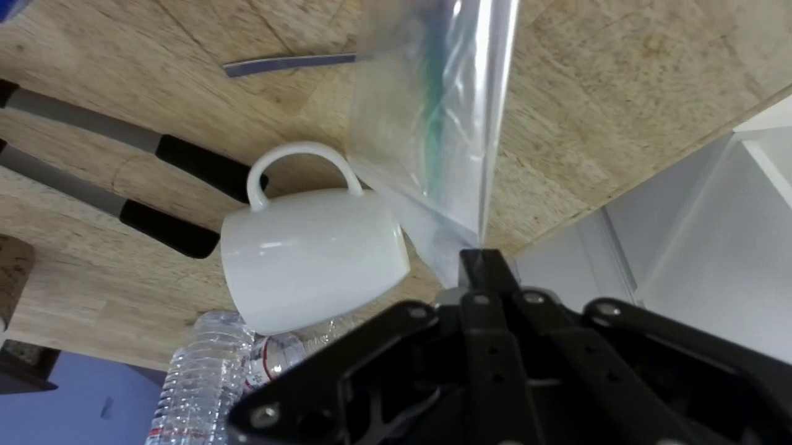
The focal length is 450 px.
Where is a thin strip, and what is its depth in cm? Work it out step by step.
Location: (290, 64)
Edges: (224, 71), (356, 54)
Size in pixels = √((356 - 224)² + (71 - 54)²) = 133 px
Physical size ≈ 7.9 cm
Depth = focal length × physical size / size in pixels = 450 × 7.9 / 133 = 26.7 cm
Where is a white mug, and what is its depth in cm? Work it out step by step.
Location: (309, 254)
Edges: (264, 155), (341, 314)
Size in pixels = √((341 - 264)² + (314 - 155)²) = 177 px
Physical size ≈ 12.0 cm
Depth = focal length × physical size / size in pixels = 450 × 12.0 / 177 = 30.5 cm
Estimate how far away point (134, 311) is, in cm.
49.4
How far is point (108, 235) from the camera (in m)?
0.39
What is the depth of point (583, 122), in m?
0.29
